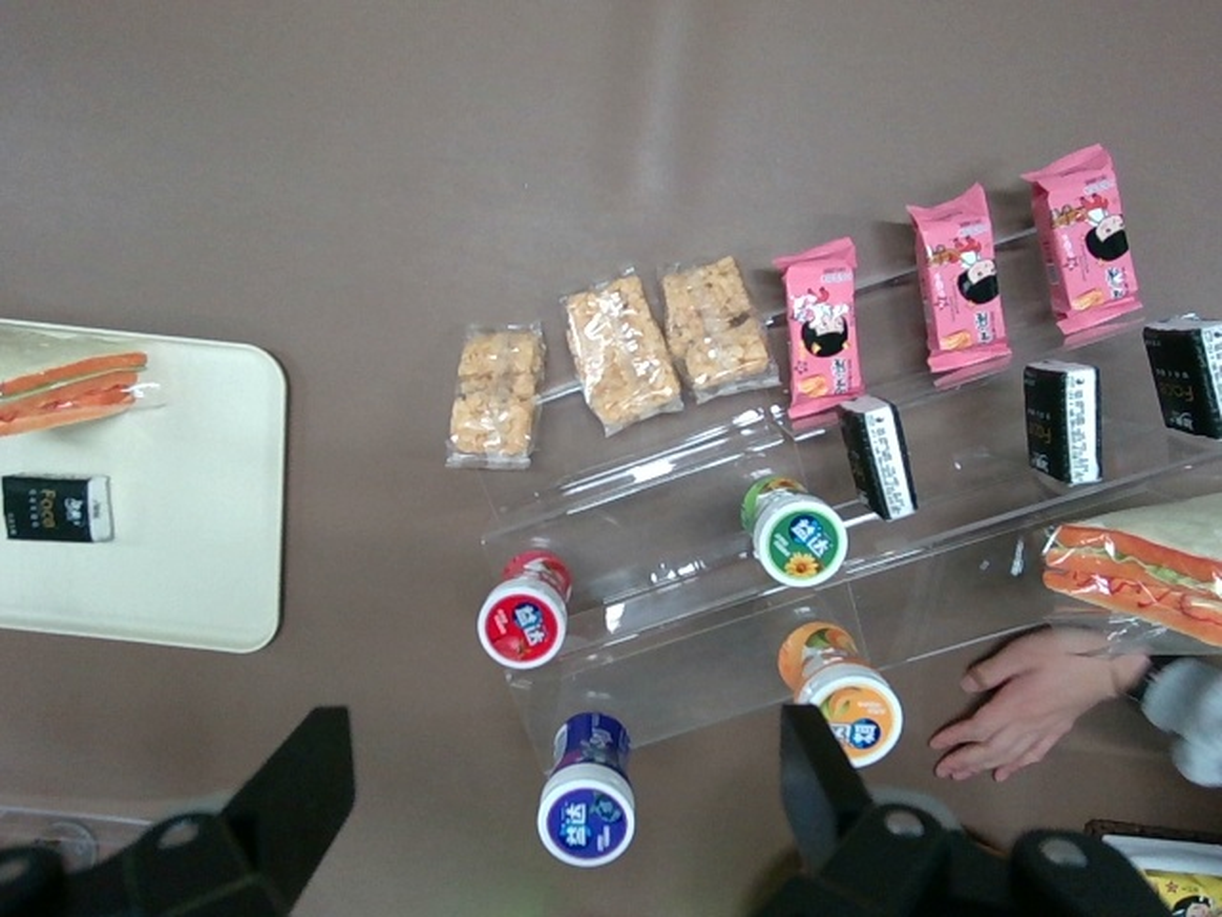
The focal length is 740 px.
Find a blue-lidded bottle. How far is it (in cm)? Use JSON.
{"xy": [587, 809], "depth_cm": 40.9}
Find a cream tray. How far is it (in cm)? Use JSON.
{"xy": [191, 514], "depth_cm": 62.2}
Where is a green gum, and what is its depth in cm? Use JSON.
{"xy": [797, 535], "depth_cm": 45.1}
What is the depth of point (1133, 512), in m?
0.436
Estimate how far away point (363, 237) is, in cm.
58.5
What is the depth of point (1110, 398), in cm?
57.4
